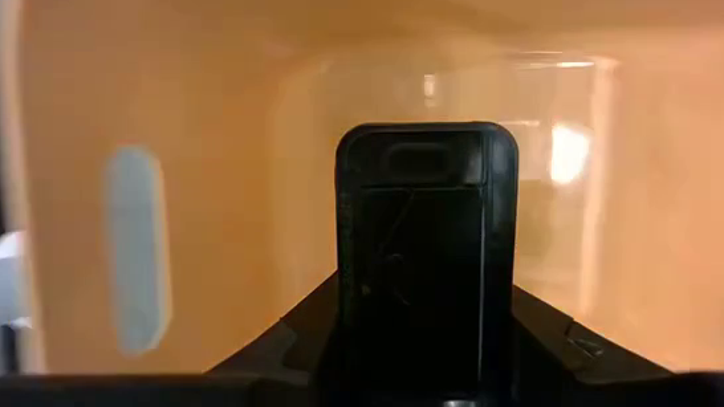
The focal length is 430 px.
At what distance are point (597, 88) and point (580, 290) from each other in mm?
88

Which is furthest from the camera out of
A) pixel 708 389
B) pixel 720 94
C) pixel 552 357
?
pixel 720 94

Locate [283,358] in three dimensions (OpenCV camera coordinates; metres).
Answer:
(-0.011, 0.022, 0.062)

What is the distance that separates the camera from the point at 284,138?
0.197 metres

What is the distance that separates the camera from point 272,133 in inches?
7.59

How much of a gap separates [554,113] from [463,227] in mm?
133

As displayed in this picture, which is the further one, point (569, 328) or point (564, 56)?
point (564, 56)

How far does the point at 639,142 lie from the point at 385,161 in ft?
0.506

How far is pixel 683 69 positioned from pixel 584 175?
5.7cm

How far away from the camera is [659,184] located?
17.7 centimetres

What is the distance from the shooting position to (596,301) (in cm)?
18.6

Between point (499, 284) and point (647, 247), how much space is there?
145mm

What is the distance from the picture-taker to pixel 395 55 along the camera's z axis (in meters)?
0.186

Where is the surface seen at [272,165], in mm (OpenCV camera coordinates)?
(-40, -17, 196)

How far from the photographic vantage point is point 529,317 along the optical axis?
0.074 meters

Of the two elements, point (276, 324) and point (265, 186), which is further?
point (265, 186)

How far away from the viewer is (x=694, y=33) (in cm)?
16.8

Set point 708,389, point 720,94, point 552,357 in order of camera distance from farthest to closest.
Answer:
point 720,94
point 552,357
point 708,389

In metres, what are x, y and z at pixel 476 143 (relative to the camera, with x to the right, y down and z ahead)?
(0.020, -0.010, 0.073)

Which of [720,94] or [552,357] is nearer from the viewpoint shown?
[552,357]

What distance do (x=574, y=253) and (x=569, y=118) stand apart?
59 mm

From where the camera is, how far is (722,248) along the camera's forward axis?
176 millimetres

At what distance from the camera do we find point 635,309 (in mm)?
183
